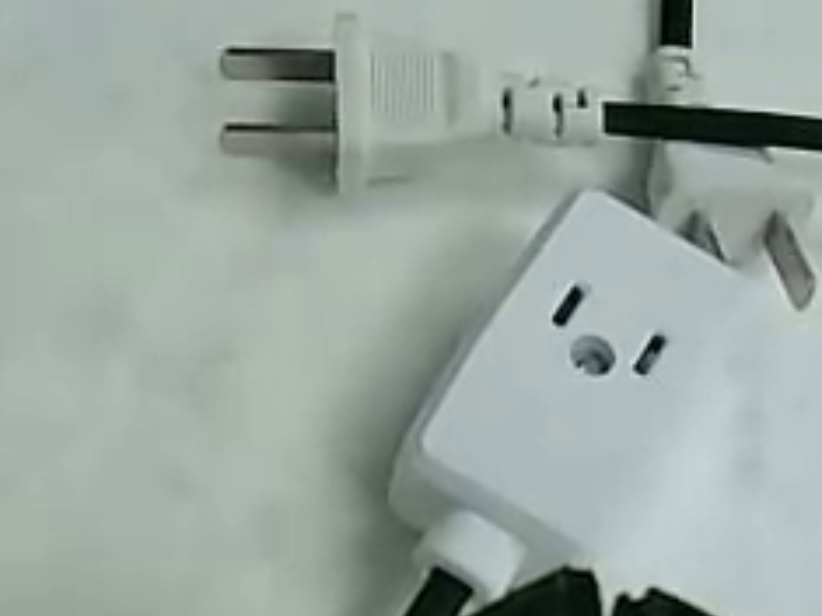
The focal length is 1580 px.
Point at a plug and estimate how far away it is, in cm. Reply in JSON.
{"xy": [561, 411], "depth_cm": 21.1}
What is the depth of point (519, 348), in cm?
21.3
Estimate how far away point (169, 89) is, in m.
0.241
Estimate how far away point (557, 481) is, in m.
0.206
